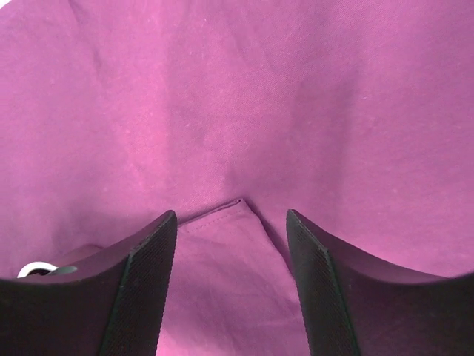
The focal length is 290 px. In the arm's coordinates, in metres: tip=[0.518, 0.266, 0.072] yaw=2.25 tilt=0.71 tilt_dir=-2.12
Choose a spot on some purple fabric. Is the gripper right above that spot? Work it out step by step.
Purple fabric: pixel (328, 109)
Where the gripper would land: (250, 194)
Error right in the picture: about 0.045 m
Error up in the picture: about 0.055 m
Picture right, in the arm's axes = (cos(yaw), sin(yaw)) = (cos(2.25), sin(2.25)) = (-0.628, 0.778)
Picture up, in the arm's axes = (-sin(yaw), cos(yaw)) = (-0.778, -0.628)
Move = error right * picture right + error up * picture up = 0.045 * (-0.628, 0.778) + 0.055 * (-0.778, -0.628) = (-0.071, 0.000) m
New position = tip + move = (0.518, 0.266) + (-0.071, 0.000) = (0.447, 0.266) m
Length of the move = sqrt((-0.071)^2 + 0.000^2) = 0.071 m
Lined up (within 0.02 m)? 0.071 >= 0.02, so no
